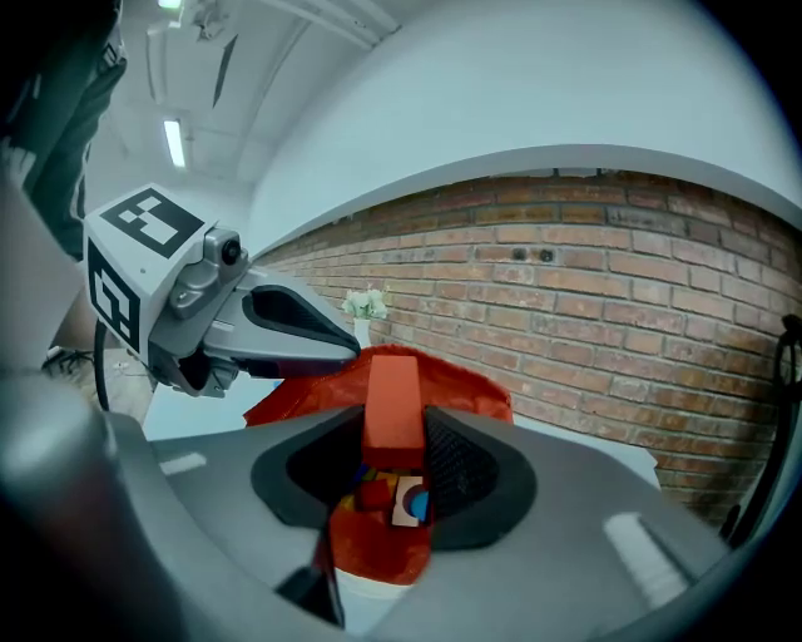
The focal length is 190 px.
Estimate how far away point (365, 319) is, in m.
0.655
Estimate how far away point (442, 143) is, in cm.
41.2
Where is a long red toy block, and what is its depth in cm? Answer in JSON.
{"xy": [391, 390], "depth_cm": 10.2}
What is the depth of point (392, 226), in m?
0.729
